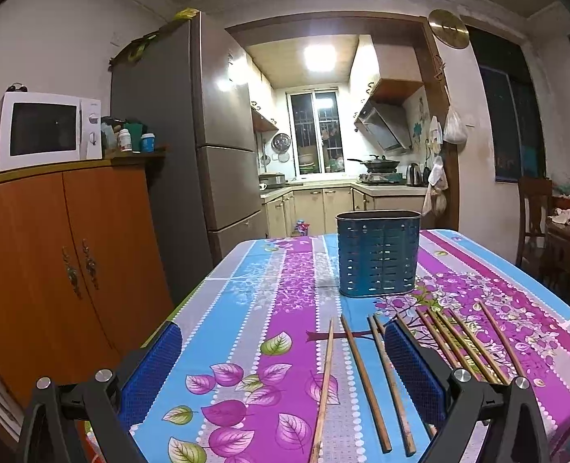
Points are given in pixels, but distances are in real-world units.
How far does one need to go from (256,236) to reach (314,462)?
4.112ft

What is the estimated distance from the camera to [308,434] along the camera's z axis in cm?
17.5

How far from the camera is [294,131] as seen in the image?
3616mm

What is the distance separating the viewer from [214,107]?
959mm

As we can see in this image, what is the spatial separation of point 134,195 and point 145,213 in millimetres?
94

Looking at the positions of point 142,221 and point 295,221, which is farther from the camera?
point 295,221

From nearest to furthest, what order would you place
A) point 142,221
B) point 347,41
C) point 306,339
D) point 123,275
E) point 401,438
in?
point 401,438, point 306,339, point 123,275, point 142,221, point 347,41

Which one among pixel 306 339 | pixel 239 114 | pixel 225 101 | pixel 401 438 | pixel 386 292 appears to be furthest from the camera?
pixel 239 114

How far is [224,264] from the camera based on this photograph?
66.2 cm

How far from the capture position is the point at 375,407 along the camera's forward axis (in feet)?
0.625

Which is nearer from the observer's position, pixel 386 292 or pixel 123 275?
pixel 386 292

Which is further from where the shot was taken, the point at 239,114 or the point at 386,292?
the point at 239,114

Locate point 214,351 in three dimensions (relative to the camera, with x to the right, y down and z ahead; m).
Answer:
(-0.099, 0.166, 0.313)

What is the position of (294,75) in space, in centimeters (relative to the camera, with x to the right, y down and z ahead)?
(13.4, -210.8, 290.6)

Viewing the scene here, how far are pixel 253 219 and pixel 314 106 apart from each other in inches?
114.66

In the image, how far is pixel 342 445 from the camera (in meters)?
0.157

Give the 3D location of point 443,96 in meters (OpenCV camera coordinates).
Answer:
(1.057, -0.923, 1.252)

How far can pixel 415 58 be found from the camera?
1.431m

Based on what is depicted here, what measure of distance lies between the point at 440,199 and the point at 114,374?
1814 mm

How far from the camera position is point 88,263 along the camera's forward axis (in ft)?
1.950

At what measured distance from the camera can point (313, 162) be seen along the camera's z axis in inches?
146.61

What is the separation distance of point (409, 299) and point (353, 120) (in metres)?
3.491

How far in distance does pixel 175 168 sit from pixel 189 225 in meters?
0.253
